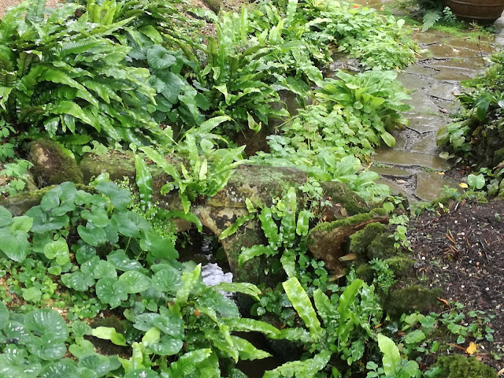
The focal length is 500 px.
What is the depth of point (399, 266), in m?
3.877
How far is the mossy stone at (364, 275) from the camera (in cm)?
403.5
